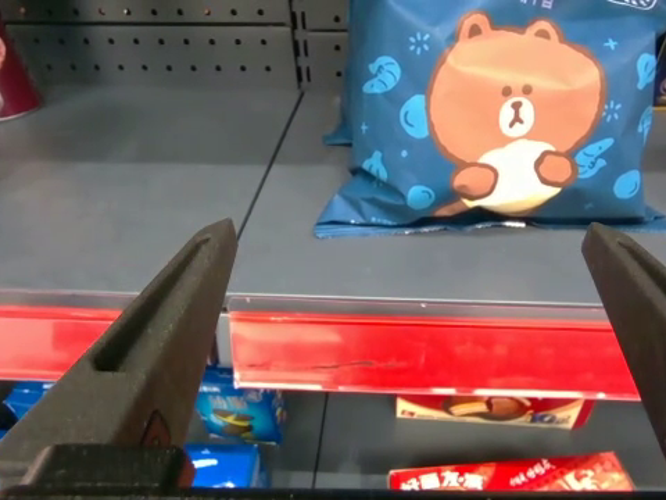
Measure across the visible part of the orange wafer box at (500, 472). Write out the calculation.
Real size ~ 25.2 cm
Opposite edges: (390, 472), (626, 472)
Size in the image = 626 - 390 = 236 px
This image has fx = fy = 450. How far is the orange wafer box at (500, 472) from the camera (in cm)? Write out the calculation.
Depth = focal length * real size / size in the image = 450 * 25.2 / 236 = 48.1 cm
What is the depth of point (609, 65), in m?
0.235
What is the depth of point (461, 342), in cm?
23.3
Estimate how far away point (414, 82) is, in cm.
25.5
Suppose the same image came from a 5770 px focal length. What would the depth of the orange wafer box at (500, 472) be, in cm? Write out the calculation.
Depth = focal length * real size / size in the image = 5770 * 25.2 / 236 = 616.1 cm
